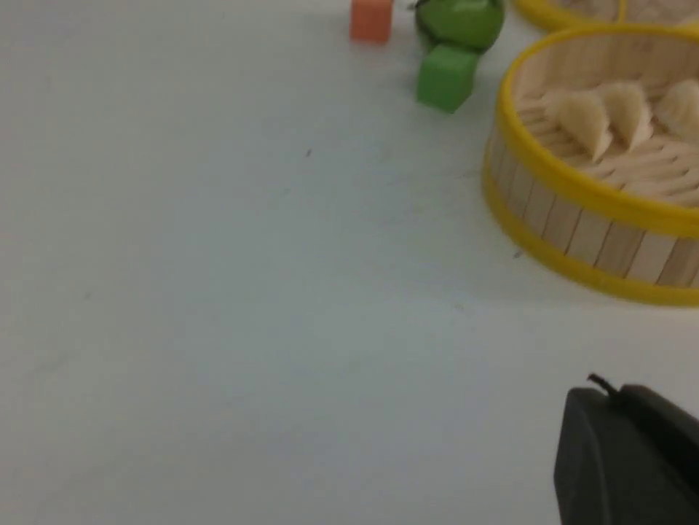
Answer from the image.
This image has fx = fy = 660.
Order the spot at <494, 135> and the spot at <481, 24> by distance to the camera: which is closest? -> spot at <494, 135>
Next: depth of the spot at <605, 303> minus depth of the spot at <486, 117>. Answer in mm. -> -142
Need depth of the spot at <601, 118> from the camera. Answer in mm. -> 451
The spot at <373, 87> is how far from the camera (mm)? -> 570
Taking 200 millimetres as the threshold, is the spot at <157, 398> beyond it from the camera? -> Yes.
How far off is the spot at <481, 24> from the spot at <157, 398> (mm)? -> 394
